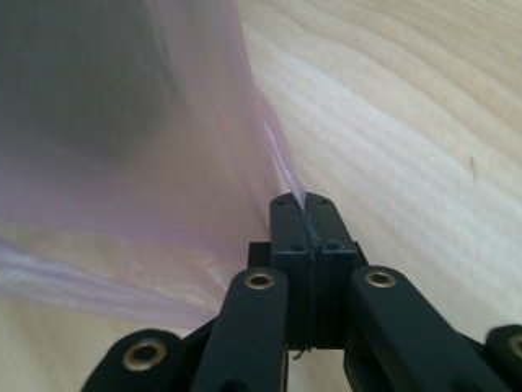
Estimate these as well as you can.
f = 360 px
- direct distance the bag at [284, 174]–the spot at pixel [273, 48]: 74 millimeters
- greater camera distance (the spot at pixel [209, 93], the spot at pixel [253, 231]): the spot at pixel [209, 93]
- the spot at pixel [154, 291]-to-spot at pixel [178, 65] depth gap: 54 millimeters
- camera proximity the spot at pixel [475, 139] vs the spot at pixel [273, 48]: the spot at pixel [475, 139]
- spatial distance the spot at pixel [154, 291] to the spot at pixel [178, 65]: 107 millimeters
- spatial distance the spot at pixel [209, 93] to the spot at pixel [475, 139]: 112 millimeters
